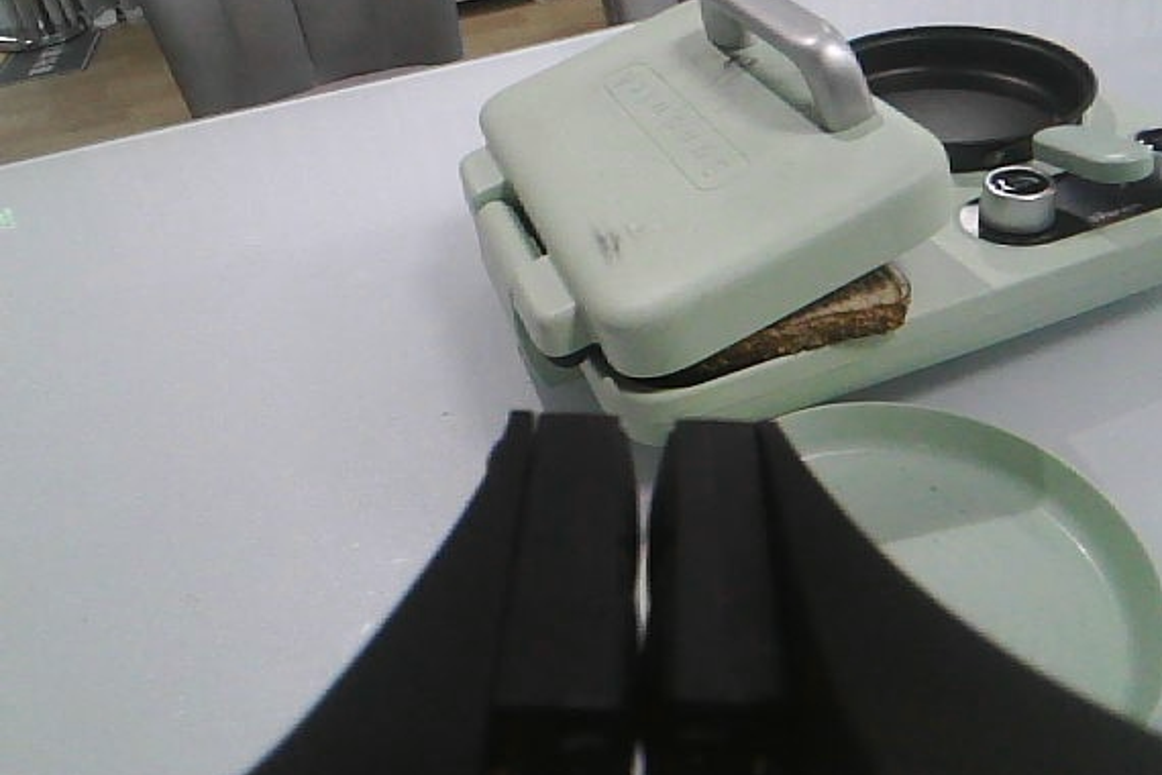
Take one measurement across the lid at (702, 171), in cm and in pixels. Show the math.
Physical span ≈ 18.5 cm
Edge pixels: (499, 282), (864, 84)
Span in the image = √((864 − 499)² + (282 − 84)²) = 415 px
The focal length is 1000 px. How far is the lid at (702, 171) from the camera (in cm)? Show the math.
Depth = focal length × physical span / span in the image = 1000 × 18.5 / 415 = 44.6 cm
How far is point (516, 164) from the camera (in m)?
0.51
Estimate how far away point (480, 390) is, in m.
0.51
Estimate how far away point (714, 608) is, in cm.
8.5
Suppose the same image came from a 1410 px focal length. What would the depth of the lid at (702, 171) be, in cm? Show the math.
Depth = focal length × physical span / span in the image = 1410 × 18.5 / 415 = 62.9 cm
